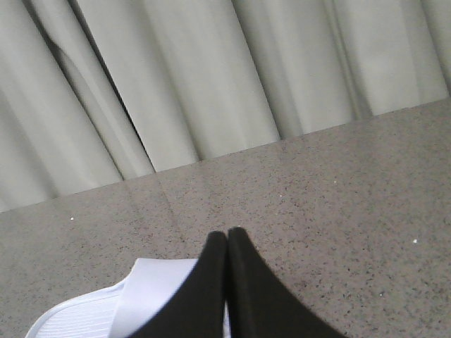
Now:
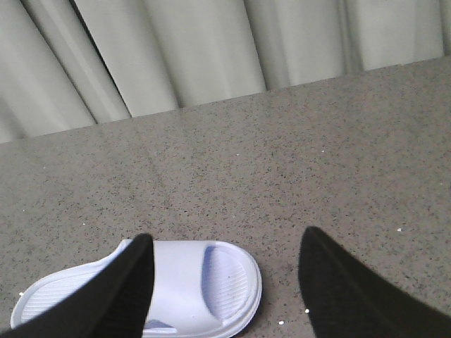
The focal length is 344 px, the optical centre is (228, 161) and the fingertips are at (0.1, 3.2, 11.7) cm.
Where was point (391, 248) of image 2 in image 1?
[408, 258]
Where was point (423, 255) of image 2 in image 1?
[442, 261]
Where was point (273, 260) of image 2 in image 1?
[286, 278]
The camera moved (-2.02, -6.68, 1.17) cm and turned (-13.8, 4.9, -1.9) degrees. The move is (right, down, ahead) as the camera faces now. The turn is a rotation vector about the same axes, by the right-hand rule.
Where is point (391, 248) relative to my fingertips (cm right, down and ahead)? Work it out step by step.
In image 1: (408, 258)
Lens distortion: small
Corrected for the turn = (408, 258) rotated by (13.8, -4.9, 1.9) degrees = (364, 176)
Shift in y = 176 - 248 = -72 px
Pixels from centre = 176 - 161 = 15 px
Depth = (focal length · move down - pixels from centre · move ahead) / shift = (344 · (-6.68) - 15 · 1.17) / (-72) = (-2297.92 - 17.55) / (-72) = -2315.47 / (-72) = 32.2 cm
Right of the camera ≈ 15.1 cm
Down from the camera ≈ 8.1 cm
Offset = (right, down, depth) - fingertips = (15.1, 8.1, 32.2) - (0.1, 3.2, 11.7) = (15.0, 4.9, 20.5) cm
Between the fingers? no
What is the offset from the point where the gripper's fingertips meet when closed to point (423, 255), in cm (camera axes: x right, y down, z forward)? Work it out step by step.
In image 1: (442, 261)
Lens distortion: small
Corrected for the turn = (442, 261) rotated by (13.8, -4.9, 1.9) degrees = (394, 179)
Shift in y = 179 - 255 = -76 px
Pixels from centre = 179 - 161 = 18 px
Depth = (focal length · move down - pixels from centre · move ahead) / shift = (344 · (-6.68) - 18 · 1.17) / (-76) = (-2297.92 - 21.06) / (-76) = -2318.98 / (-76) = 30.5 cm
Right of the camera ≈ 17.1 cm
Down from the camera ≈ 8.2 cm
Offset = (right, down, depth) - fingertips = (17.1, 8.2, 30.5) - (0.1, 3.2, 11.7) = (17.0, 5.0, 18.8) cm
Between the fingers? no
